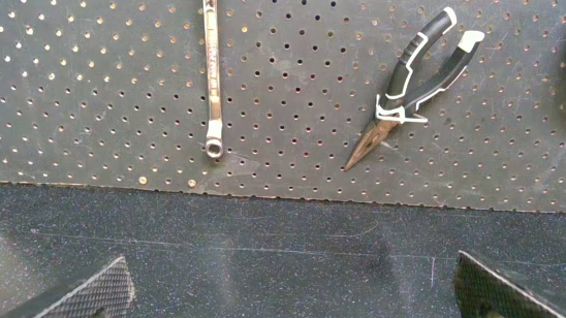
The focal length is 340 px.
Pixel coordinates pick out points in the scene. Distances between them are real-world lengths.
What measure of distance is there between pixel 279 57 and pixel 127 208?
0.21 metres

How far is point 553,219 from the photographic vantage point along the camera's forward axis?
0.36 metres

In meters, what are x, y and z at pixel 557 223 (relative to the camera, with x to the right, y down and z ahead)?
(0.291, 0.068, 0.352)

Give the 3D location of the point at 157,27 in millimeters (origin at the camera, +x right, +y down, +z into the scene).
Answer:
(-112, -118, 296)

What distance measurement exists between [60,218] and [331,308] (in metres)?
0.26

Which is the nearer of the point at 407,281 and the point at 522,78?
the point at 407,281

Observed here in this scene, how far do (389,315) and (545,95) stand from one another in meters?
0.26

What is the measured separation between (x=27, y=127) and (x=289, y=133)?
26.3 cm

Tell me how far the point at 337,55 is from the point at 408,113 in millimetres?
87

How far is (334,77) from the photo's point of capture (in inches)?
12.29

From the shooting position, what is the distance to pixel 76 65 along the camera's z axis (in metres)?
0.31

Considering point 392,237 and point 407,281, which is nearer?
point 407,281

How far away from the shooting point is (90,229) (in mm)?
307

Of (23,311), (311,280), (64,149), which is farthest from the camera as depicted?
(64,149)

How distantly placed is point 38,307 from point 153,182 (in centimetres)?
29.7

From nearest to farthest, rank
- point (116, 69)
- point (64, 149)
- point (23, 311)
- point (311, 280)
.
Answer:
1. point (23, 311)
2. point (311, 280)
3. point (116, 69)
4. point (64, 149)

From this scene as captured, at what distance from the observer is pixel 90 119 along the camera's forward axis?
328 millimetres

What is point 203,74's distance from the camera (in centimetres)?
31.1

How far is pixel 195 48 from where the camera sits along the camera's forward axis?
30.3 cm

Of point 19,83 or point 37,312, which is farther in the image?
point 19,83

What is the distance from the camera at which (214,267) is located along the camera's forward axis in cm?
28.0

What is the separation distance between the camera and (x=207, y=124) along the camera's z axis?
1.082ft

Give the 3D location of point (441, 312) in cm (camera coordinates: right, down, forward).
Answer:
(12.1, 11.7, 25.6)
